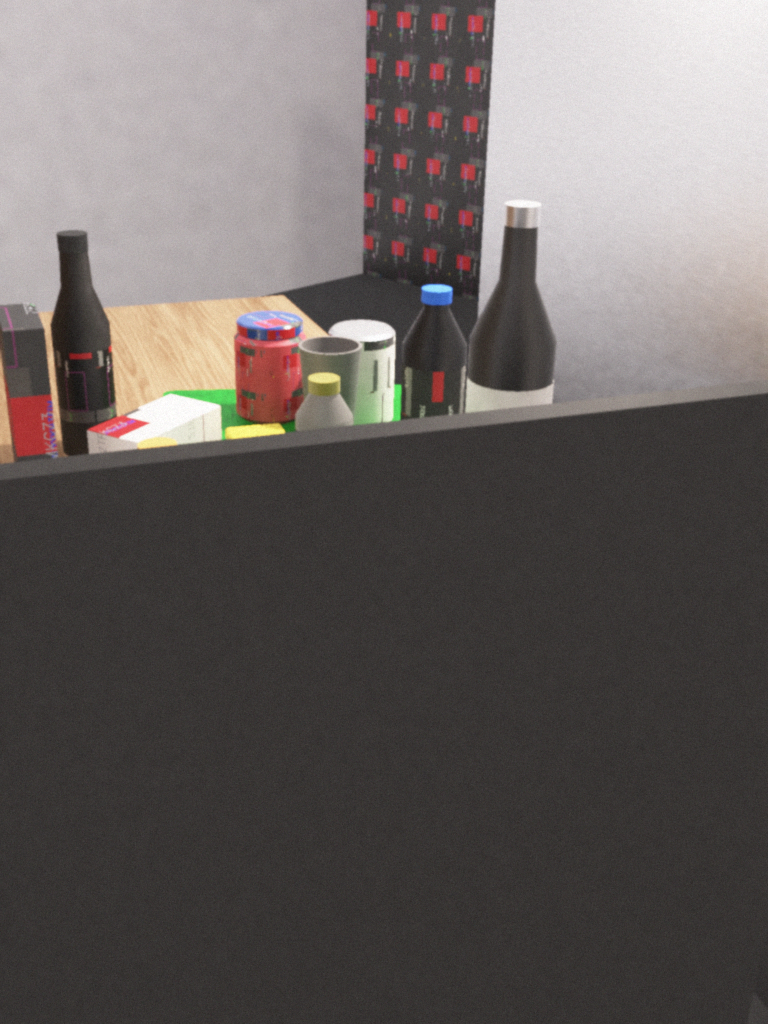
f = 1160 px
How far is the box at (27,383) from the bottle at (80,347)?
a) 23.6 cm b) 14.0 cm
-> b) 14.0 cm
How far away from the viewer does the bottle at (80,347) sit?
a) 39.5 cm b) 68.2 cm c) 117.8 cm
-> c) 117.8 cm
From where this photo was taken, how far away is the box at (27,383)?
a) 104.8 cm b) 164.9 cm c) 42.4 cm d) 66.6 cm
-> a) 104.8 cm
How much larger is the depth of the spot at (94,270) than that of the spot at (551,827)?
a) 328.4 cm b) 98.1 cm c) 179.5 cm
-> a) 328.4 cm
